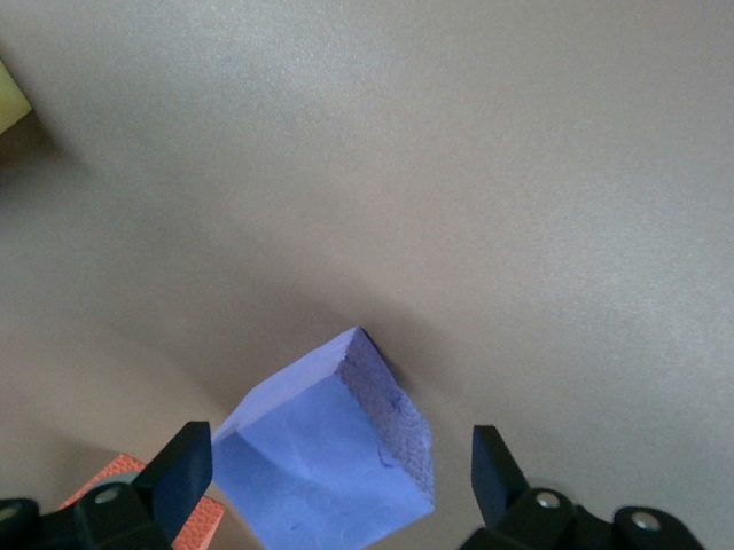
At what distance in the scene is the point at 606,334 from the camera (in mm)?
189

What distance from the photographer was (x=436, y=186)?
186 mm

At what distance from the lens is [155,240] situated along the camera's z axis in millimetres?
203

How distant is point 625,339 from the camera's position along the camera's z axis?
189 mm

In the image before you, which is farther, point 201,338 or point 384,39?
point 201,338

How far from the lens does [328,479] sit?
5.74 inches

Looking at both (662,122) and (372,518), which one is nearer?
(372,518)

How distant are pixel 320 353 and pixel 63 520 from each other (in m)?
0.101

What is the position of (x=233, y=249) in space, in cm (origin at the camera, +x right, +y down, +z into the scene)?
(-6.2, -1.4, 20.0)

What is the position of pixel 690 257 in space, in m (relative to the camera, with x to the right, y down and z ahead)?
(0.131, -0.009, 0.180)

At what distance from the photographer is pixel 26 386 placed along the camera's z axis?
224 mm

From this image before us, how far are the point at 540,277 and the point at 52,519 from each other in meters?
0.178

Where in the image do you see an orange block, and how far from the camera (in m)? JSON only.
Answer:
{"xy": [200, 526], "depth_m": 0.205}

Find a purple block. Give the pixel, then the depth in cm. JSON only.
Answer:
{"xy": [327, 458], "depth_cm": 14.5}

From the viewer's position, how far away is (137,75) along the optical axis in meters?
0.192

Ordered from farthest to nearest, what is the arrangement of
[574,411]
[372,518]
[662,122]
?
[574,411] → [662,122] → [372,518]

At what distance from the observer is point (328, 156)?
189 millimetres

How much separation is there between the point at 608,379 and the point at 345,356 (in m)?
0.118

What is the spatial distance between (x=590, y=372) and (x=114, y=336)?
221 mm
